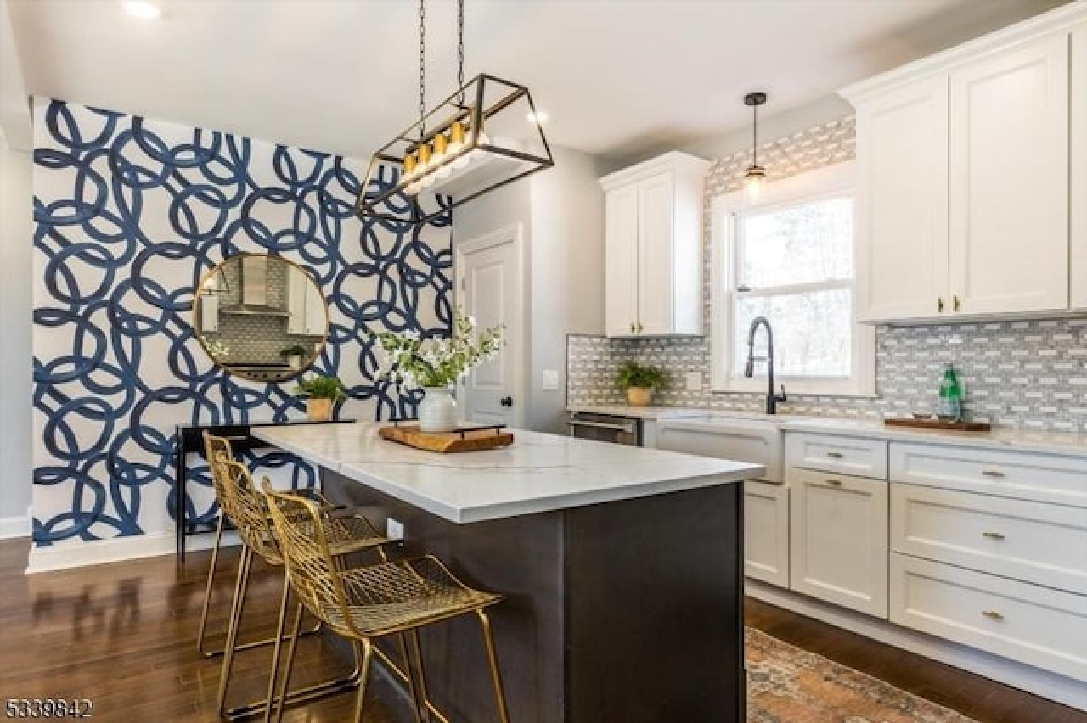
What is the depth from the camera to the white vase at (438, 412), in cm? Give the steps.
Opposite edges: (438, 387), (438, 432)
Actual size across the view ≈ 17.3 cm
Size in pixels = 432 - 387 = 45 px
Focal length ≈ 650 px
Distance from the camera = focal length · actual size / size in pixels = 650 · 17.3 / 45 = 249.9 cm
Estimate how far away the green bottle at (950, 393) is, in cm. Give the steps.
Opposite edges: (953, 364), (949, 420)
Actual size across the view ≈ 25.7 cm
Size in pixels = √((953 - 949)² + (420 - 364)²) = 56 px
Distance from the camera = focal length · actual size / size in pixels = 650 · 25.7 / 56 = 298.3 cm
